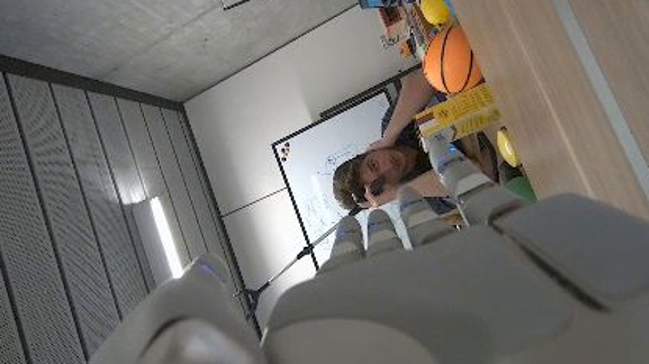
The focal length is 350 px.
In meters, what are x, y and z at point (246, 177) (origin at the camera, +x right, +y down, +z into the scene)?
(-0.576, -0.037, 2.497)

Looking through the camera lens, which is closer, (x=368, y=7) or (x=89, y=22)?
(x=89, y=22)

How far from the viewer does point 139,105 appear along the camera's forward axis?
2.159 meters

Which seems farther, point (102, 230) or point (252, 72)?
point (252, 72)

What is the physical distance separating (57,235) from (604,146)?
175.9cm

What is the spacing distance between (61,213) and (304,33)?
1.758m

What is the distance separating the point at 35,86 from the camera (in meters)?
1.530

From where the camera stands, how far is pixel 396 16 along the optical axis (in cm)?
187.4

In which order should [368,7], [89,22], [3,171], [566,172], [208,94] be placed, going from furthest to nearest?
[208,94]
[368,7]
[89,22]
[3,171]
[566,172]

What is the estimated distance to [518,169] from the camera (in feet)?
2.297

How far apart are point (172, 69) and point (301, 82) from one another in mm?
848

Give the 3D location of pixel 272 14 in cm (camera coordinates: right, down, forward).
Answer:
(-31.5, -92.8, 202.6)

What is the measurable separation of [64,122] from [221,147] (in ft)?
3.436

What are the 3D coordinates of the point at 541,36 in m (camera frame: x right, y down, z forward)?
(0.206, -0.128, 0.336)

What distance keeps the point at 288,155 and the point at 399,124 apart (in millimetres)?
1021

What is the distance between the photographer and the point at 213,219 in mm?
2448

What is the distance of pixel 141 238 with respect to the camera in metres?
1.797

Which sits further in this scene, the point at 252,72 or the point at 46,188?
the point at 252,72

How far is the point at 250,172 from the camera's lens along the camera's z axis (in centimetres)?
249.1

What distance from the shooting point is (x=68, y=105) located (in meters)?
1.664

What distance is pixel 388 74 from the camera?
2.319 metres

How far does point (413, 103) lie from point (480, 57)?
72.8 cm

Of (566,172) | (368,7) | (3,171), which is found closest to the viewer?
(566,172)
